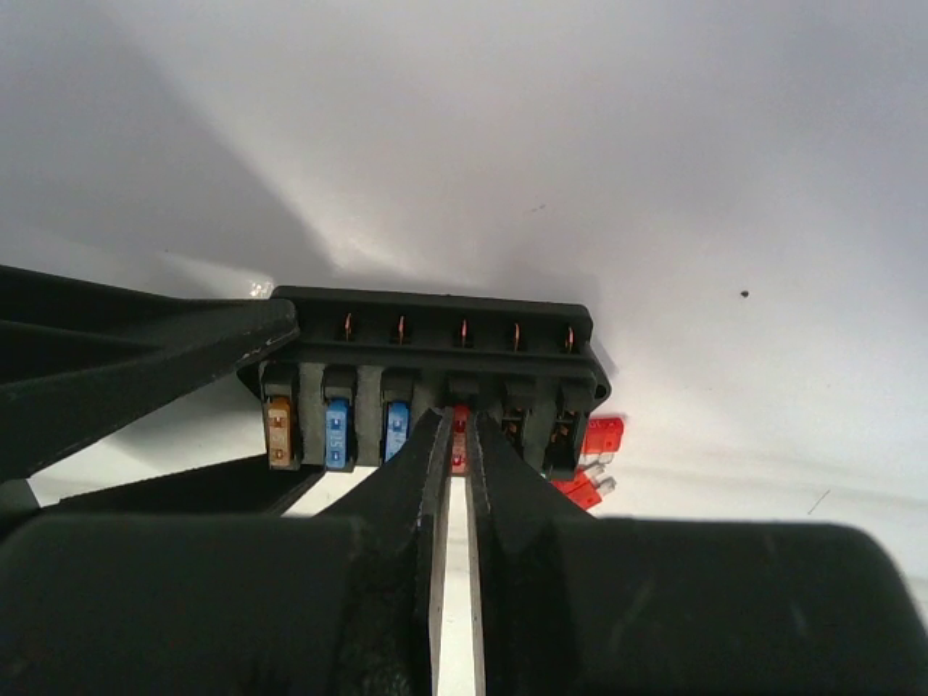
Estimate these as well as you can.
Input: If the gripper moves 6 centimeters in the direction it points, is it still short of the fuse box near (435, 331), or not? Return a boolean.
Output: False
